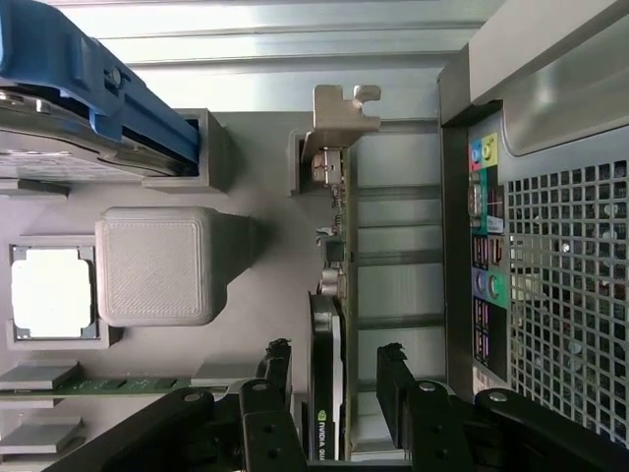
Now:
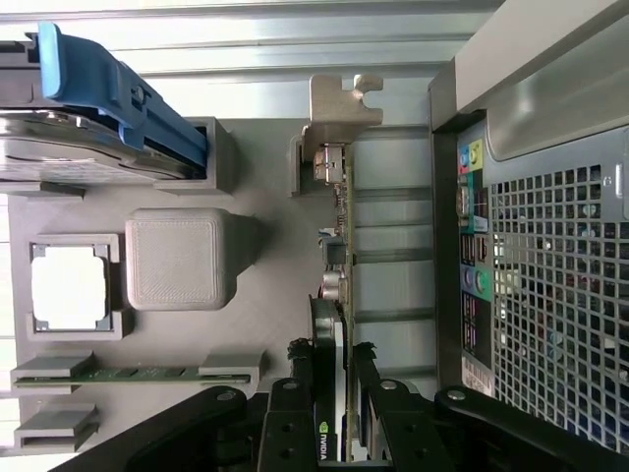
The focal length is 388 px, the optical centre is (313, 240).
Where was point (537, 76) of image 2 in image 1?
[559, 62]
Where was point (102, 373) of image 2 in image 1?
[88, 384]
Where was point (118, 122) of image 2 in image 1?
[87, 107]
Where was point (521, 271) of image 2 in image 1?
[542, 277]
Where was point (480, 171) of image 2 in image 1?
[494, 167]
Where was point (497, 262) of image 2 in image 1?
[514, 265]
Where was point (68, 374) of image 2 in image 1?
[50, 386]
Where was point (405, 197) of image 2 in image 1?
[412, 195]
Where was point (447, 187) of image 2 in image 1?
[457, 185]
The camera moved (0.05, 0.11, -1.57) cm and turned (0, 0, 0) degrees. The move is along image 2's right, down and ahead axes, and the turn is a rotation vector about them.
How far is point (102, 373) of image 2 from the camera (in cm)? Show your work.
In image 1: (88, 384)
Lens distortion: small
Corrected for the turn = (88, 384) rotated by (0, 0, 0) degrees = (88, 384)
Shift in x = 88 - 102 = -14 px
Pixels from centre = 88 - 313 = -225 px
Depth = (focal length · move right - pixels from centre · move ahead) / shift = (388 · 0.05 - (-225) · (-1.57)) / (-14) = (19.4 - 353.25) / (-14) = -333.85 / (-14) = 23.8 cm
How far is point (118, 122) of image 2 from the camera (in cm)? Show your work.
In image 1: (87, 107)
Lens distortion: small
Corrected for the turn = (87, 107) rotated by (0, 0, 0) degrees = (87, 107)
Shift in x = 87 - 118 = -31 px
Pixels from centre = 87 - 313 = -226 px
Depth = (focal length · move right - pixels from centre · move ahead) / shift = (388 · 0.05 - (-226) · (-1.57)) / (-31) = (19.4 - 354.82) / (-31) = -335.42 / (-31) = 10.8 cm
